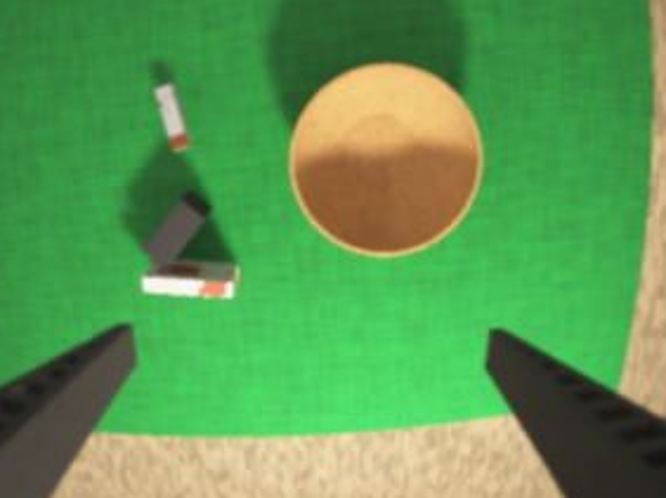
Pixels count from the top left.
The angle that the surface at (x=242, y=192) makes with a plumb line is 90°.
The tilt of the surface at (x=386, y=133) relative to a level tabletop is 0°.
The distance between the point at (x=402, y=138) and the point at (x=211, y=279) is 0.246 m.
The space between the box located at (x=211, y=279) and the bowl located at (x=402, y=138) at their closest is 0.108 m.
